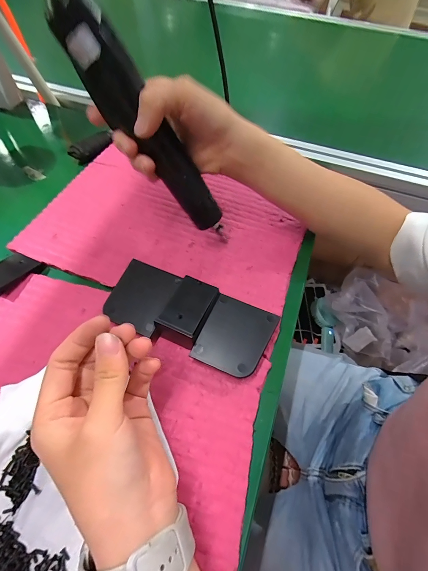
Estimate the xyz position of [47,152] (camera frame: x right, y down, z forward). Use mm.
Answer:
(-247, -198, 446)

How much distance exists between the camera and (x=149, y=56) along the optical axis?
1.161 meters

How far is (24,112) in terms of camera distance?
0.543 metres

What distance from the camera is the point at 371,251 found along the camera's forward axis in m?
0.331

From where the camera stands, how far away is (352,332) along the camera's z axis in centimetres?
78.6

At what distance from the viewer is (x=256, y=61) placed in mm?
996

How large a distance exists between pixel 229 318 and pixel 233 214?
6.25 inches

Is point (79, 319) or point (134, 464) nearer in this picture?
point (134, 464)

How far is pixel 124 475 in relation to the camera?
0.151m

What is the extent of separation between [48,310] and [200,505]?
0.232 m

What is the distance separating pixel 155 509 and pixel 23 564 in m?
0.118

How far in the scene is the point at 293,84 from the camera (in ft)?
3.513

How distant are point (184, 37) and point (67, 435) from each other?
129.8 cm

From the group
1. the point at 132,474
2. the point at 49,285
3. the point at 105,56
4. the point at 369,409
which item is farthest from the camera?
the point at 369,409

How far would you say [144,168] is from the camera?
25.6 centimetres

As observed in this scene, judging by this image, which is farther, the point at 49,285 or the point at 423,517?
the point at 49,285

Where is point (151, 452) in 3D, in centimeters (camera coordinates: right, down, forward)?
(-3.9, 10.7, 18.3)

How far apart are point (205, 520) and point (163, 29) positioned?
53.56 inches

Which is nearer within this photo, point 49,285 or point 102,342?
point 102,342

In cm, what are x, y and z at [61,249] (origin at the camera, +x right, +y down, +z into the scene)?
(-17.8, -4.0, 34.6)

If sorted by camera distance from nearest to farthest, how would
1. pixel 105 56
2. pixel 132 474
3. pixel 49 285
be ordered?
pixel 132 474
pixel 105 56
pixel 49 285

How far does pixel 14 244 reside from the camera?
349 millimetres

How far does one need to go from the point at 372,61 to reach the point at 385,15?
0.285 m
